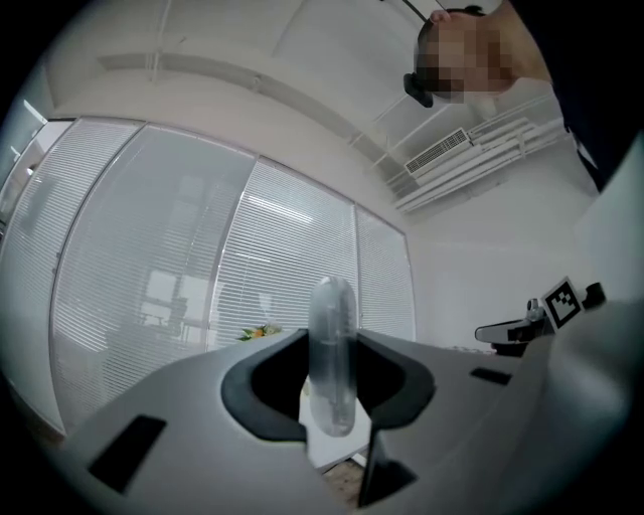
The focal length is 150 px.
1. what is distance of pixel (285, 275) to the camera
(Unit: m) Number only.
0.920
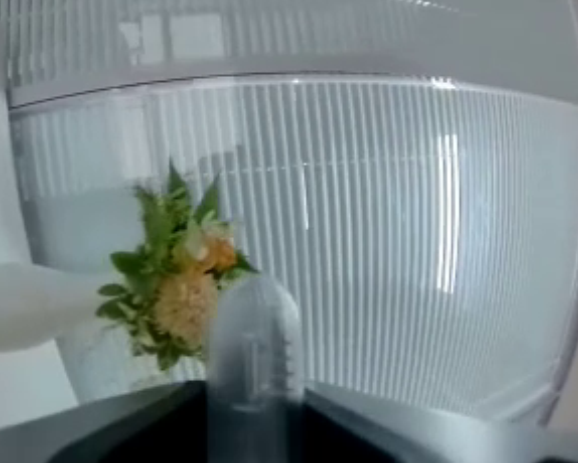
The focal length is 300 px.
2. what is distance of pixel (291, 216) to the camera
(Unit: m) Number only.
0.525
